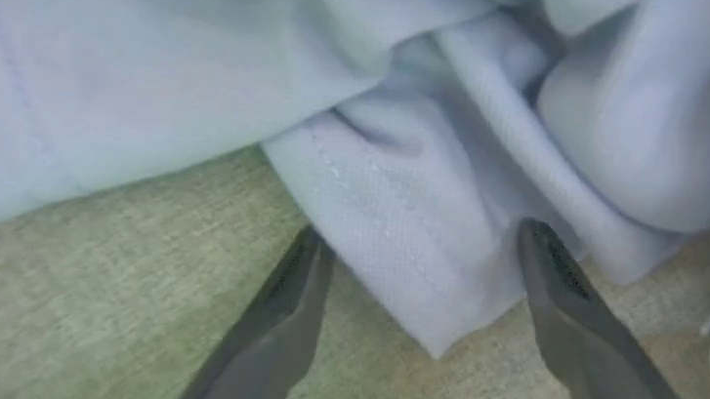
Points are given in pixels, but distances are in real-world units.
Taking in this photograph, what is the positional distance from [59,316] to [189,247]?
2.5cm

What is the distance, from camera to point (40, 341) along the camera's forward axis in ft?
0.29

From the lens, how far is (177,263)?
91 millimetres

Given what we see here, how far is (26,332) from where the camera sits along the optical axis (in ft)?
0.29

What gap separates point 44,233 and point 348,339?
0.190 feet

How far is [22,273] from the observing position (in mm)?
89

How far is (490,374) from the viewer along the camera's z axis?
3.91 inches

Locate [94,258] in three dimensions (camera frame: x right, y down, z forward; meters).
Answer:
(-0.046, 0.010, 0.090)

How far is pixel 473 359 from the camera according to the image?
9.9cm

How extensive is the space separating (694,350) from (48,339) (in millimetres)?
136

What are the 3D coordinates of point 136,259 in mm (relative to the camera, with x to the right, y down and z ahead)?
(-39, 11, 91)

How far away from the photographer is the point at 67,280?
0.294 feet

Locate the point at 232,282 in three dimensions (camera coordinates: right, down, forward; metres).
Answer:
(-0.023, 0.016, 0.093)

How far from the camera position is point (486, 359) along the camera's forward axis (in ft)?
0.33

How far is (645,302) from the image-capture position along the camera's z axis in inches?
4.01
